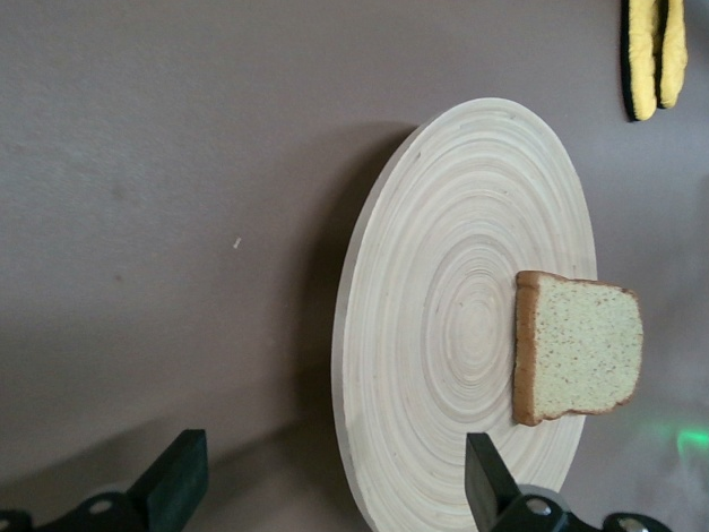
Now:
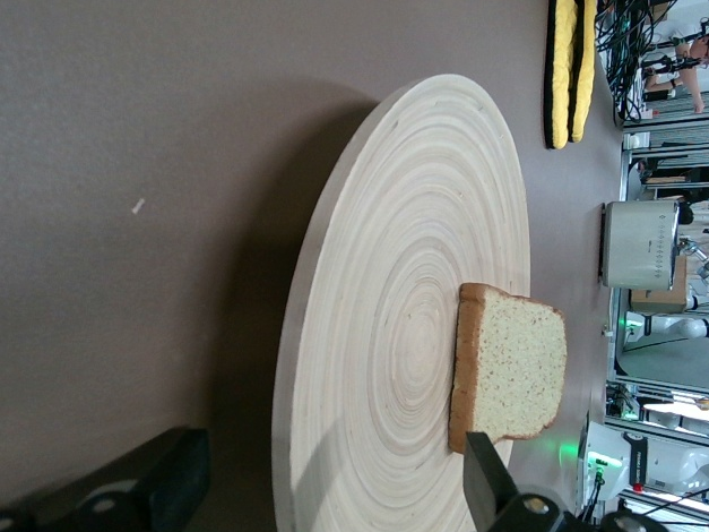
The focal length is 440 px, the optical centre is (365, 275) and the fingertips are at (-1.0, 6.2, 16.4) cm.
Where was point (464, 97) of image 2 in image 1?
[491, 113]
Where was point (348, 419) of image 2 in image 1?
[404, 389]
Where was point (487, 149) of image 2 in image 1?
[529, 149]
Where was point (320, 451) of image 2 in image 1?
[376, 409]
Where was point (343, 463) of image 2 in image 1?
[400, 423]
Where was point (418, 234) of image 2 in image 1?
[464, 234]
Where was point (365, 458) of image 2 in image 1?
[424, 422]
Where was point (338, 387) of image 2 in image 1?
[391, 363]
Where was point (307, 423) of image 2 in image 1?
[359, 387]
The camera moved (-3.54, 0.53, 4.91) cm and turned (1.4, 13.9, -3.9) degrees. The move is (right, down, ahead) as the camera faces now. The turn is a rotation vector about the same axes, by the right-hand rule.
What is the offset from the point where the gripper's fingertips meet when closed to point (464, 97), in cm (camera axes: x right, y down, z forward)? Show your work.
Same point in image 1: (491, 113)
Lens distortion: small
Without the rotation = (491, 113) rotated by (-1.4, -13.9, 3.9) degrees = (390, 136)
Disparity in x = 390 - 464 = -74 px
Pixels from centre = 390 - 365 = 25 px
Depth = (focal length * move right - pixels from centre * move ahead) / disparity = (440 * (-3.54) - 25 * 4.91) / (-74) = (-1557.6 - 122.75) / (-74) = -1680.35 / (-74) = 22.7 cm
Right of the camera = (x - centre x) * depth / focal length = (464 - 365) * 22.7 / 440 = 5.1 cm
Down from the camera = (y - centre y) * depth / focal length = (97 - 275) * 22.7 / 440 = -9.2 cm
From the fingertips = (right, down, depth) - fingertips = (5.1, -9.2, 22.7) - (-1.0, 6.2, 16.4) = (6.1, -15.4, 6.3) cm
Between the fingers? no
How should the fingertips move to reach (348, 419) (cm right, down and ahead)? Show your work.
Same point in image 1: (404, 389)
Lens distortion: small
Without the rotation = (404, 389) rotated by (-1.4, -13.9, 3.9) degrees = (288, 401)
Disparity in x = 288 - 348 = -60 px
Pixels from centre = 288 - 365 = -77 px
Depth = (focal length * move right - pixels from centre * move ahead) / disparity = (440 * (-3.54) - (-77) * 4.91) / (-60) = (-1557.6 - (-378.07)) / (-60) = -1179.53 / (-60) = 19.7 cm
Right of the camera = (x - centre x) * depth / focal length = (348 - 365) * 19.7 / 440 = -0.8 cm
Down from the camera = (y - centre y) * depth / focal length = (419 - 275) * 19.7 / 440 = 6.4 cm
From the fingertips = (right, down, depth) - fingertips = (-0.8, 6.4, 19.7) - (-1.0, 6.2, 16.4) = (0.2, 0.2, 3.3) cm
Between the fingers? no
